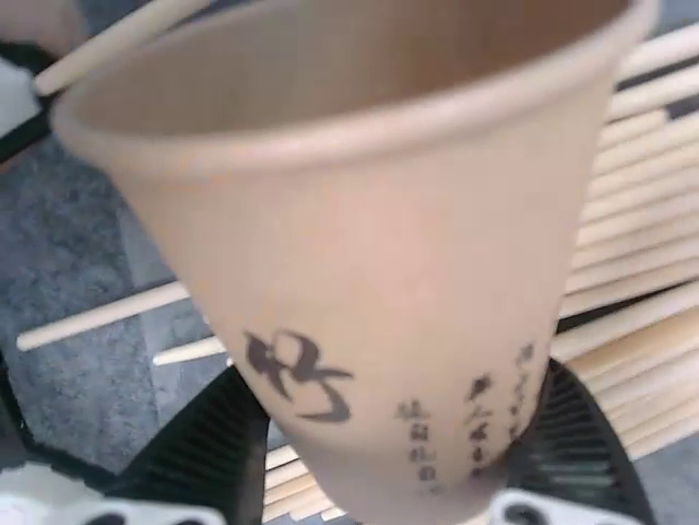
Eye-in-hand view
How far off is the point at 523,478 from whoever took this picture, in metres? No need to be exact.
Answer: 0.08
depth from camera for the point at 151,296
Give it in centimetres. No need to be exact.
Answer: 15
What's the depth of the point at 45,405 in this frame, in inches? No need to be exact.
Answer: 7
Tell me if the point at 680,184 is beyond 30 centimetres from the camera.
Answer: no
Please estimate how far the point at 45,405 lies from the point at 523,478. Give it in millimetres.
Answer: 176
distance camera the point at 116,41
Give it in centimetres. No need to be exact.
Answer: 11
